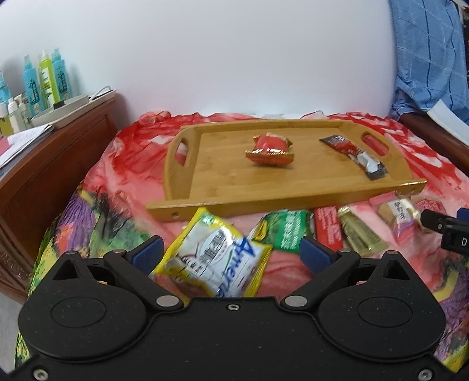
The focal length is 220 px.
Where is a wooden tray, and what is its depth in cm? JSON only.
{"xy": [222, 181], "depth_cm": 29.0}
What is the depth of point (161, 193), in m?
0.285
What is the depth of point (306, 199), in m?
0.229
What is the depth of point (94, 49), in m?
0.494
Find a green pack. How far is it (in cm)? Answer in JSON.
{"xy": [284, 230], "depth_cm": 20.2}
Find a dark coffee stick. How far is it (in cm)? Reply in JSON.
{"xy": [355, 156], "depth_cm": 30.6}
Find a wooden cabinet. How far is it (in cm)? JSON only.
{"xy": [50, 166], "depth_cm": 29.5}
